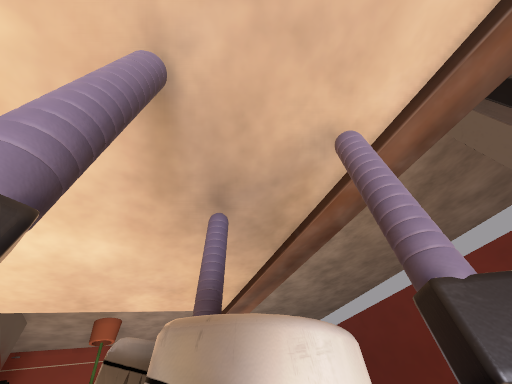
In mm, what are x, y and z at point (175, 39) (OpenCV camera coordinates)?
(-41, -77, 103)

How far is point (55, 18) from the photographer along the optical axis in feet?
0.30

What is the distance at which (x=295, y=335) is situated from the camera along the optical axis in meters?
0.04

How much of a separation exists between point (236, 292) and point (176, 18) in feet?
1.07

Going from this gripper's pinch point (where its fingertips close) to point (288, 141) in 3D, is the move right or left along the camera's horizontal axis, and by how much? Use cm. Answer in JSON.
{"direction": "right", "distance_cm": 3.3}

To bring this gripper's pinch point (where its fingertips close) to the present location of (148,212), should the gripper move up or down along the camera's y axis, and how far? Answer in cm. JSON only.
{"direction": "down", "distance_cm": 4.3}

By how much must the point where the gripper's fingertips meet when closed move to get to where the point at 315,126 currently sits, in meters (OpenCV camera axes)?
(0.052, -0.022, 0.011)

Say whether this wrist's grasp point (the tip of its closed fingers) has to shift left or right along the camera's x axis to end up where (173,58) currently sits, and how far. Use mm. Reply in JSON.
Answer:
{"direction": "left", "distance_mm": 35}

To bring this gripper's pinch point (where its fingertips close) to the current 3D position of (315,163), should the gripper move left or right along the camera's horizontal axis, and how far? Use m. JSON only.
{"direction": "right", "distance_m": 0.059}

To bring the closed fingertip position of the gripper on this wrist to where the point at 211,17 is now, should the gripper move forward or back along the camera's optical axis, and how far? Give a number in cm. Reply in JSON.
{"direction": "back", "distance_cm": 3.8}

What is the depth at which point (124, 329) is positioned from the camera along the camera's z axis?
2.81m

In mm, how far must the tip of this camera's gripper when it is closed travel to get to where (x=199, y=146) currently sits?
32

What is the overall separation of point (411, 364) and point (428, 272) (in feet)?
16.41

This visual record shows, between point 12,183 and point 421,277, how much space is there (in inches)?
3.96

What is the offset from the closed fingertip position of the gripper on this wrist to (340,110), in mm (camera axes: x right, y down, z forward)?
(68, -32, 6)

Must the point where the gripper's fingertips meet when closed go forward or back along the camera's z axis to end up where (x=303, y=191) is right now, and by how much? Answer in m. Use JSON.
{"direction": "forward", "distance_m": 0.055}

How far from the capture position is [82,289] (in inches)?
9.53

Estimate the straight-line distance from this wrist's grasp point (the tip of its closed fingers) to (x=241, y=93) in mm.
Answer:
37

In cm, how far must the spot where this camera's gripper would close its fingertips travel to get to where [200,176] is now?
4.4

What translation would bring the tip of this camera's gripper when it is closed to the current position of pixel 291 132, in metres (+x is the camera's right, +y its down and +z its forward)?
(0.034, -0.018, 0.011)
